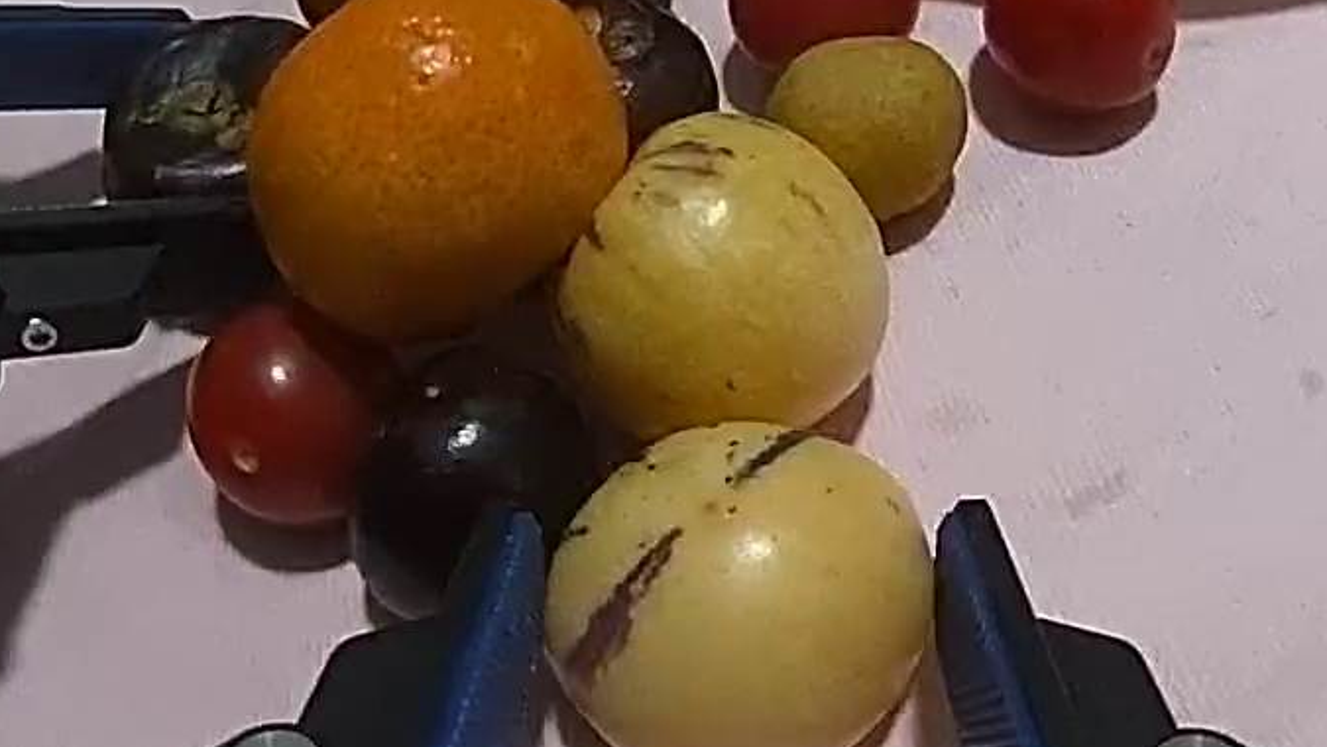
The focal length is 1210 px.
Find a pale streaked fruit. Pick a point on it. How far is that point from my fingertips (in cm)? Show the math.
Where the fingertips would meet: pixel (753, 564), depth ≈ 12.9 cm
Pale streaked fruit: pixel (734, 612), depth ≈ 10.8 cm
Ahead = object depth - fingertip depth = 10.8 - 12.9 = -2.1 cm
Right of the fingertips ≈ -0.2 cm
Down from the fingertips ≈ -0.1 cm
Total distance = √(ahead² + right² + down²) = √((-2.1)² + (-0.2)² + (-0.1)²) = 2.1 cm
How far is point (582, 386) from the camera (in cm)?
14.2
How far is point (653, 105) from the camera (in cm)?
17.4
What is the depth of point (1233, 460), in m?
0.142
